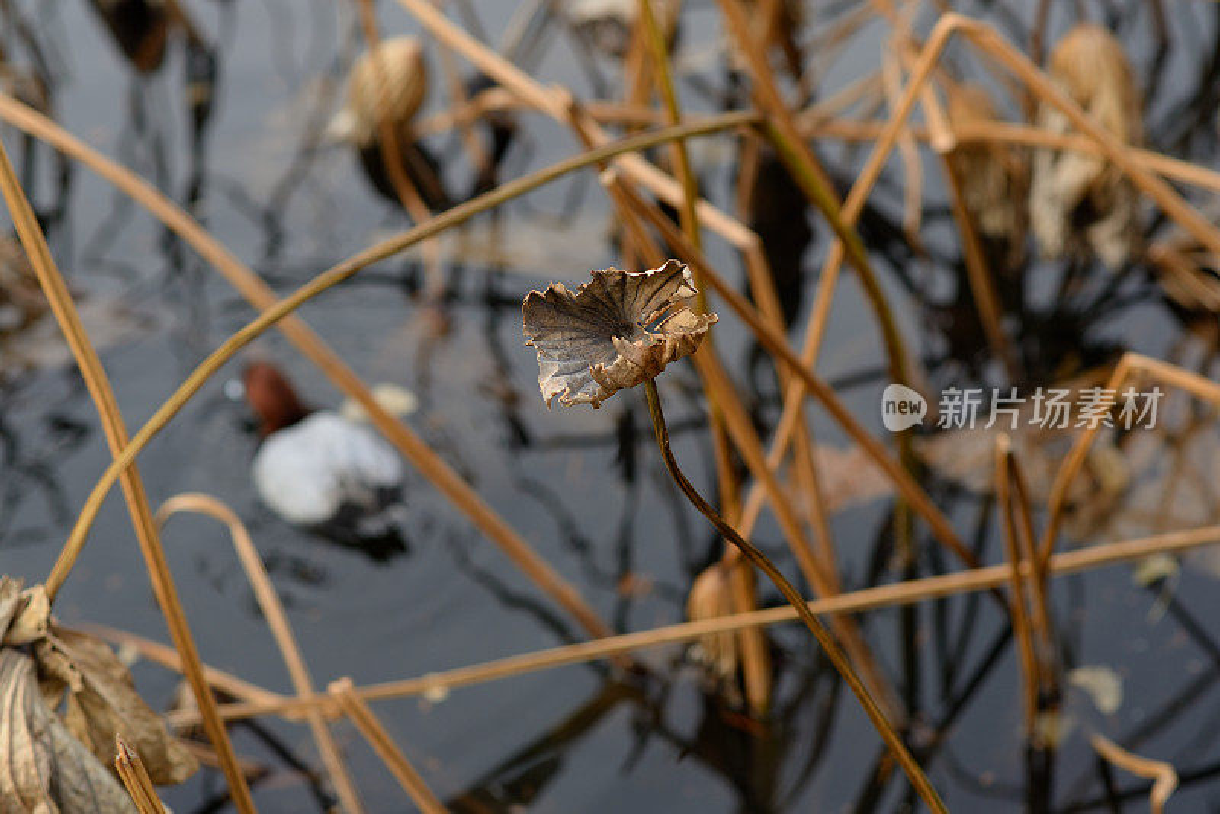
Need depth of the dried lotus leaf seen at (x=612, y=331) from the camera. Somewhere near 1.163 m.
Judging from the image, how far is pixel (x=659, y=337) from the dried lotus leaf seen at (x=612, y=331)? Roughly 0.042 m.
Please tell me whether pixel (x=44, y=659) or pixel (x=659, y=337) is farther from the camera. Looks like pixel (x=44, y=659).
